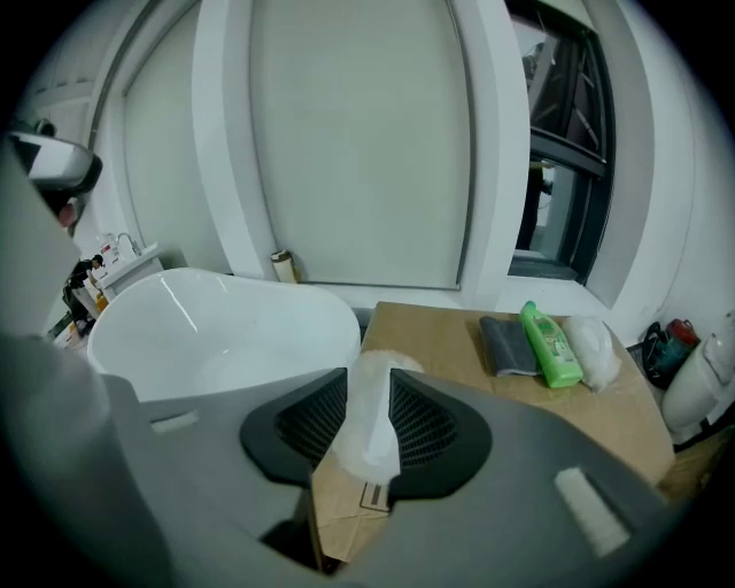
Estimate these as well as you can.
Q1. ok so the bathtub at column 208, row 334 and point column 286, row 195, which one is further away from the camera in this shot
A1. the bathtub at column 208, row 334

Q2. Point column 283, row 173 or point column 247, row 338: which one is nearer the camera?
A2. point column 283, row 173

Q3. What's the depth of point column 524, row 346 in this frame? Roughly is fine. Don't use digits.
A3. twenty-seven centimetres

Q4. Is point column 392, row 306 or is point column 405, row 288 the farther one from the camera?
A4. point column 405, row 288

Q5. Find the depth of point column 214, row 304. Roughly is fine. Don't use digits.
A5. seventy centimetres

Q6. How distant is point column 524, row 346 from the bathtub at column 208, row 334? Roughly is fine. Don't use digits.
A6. one hundred twenty-four centimetres

